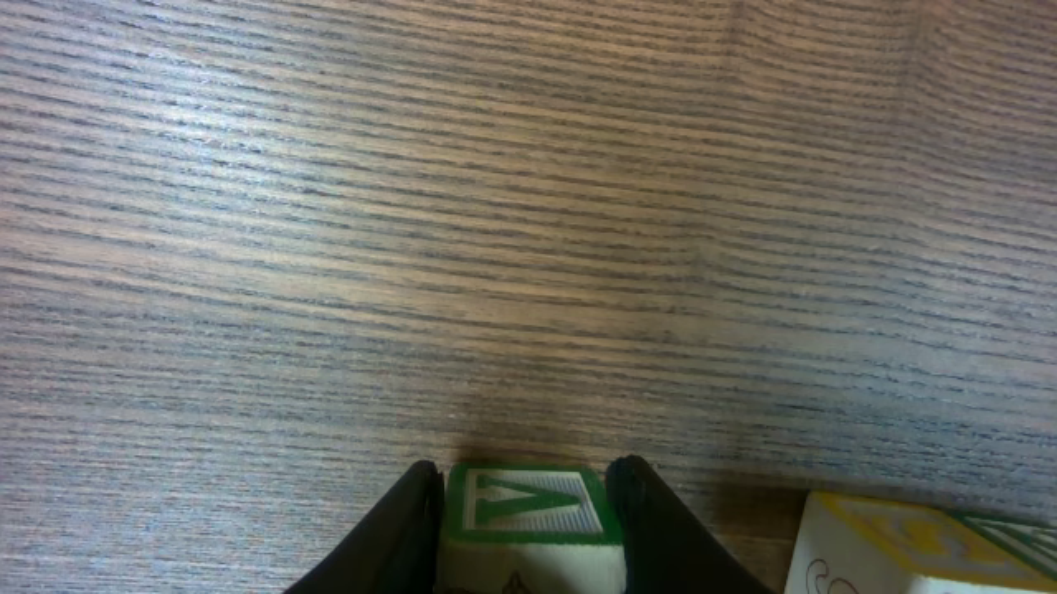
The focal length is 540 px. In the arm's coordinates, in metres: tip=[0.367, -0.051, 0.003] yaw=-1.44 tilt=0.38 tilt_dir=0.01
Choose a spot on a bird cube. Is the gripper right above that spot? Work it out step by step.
Bird cube: at (879, 546)
Where the gripper would land: (523, 487)
Offset right in the image ≈ 0.062 m
Offset up in the image ≈ -0.009 m
Image right, in the arm's axes = (cos(yaw), sin(yaw)) = (cos(-1.44), sin(-1.44)) = (0.130, -0.991)
Image up, in the arm's axes = (-sin(yaw), cos(yaw)) = (0.991, 0.130)
Move = offset right × image right + offset up × image up = 0.062 × (0.130, -0.991) + (-0.009) × (0.991, 0.130) = (-0.001, -0.063) m
Goal = tip + move = (0.367, -0.051) + (-0.001, -0.063) = (0.366, -0.114) m
Distance to move = √((-0.001)² + (-0.063)²) = 0.063 m
Lined up (within 0.02 m)? 0.063 ≥ 0.02, so no
